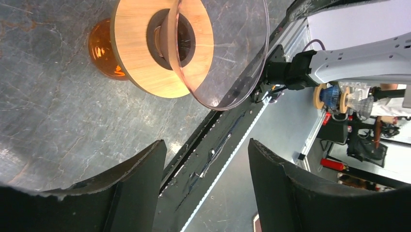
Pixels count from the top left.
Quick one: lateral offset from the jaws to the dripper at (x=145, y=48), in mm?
From here, 57 millimeters to the left.
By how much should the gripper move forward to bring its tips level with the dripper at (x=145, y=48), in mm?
About 95 millimeters, forward only.
